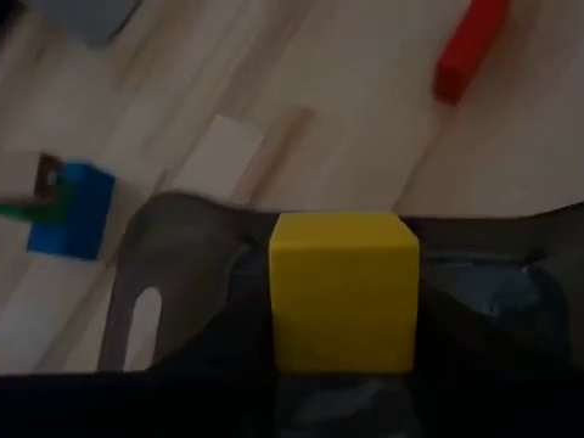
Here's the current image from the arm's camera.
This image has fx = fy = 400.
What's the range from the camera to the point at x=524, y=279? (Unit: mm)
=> 188
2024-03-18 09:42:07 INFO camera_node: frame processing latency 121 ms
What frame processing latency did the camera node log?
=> The camera node logged a frame processing latency of 121 ms.
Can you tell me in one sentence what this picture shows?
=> A dim close-up shows a dark tray-like object and several colored blocks on a light wood-grain surface.
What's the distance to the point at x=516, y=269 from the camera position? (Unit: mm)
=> 190
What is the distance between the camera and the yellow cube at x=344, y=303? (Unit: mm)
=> 83
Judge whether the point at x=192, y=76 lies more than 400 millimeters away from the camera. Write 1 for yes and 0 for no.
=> 0
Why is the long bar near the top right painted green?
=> The long bar near the top right is actually red, not green.
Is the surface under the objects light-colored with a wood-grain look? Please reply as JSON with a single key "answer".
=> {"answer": "yes"}
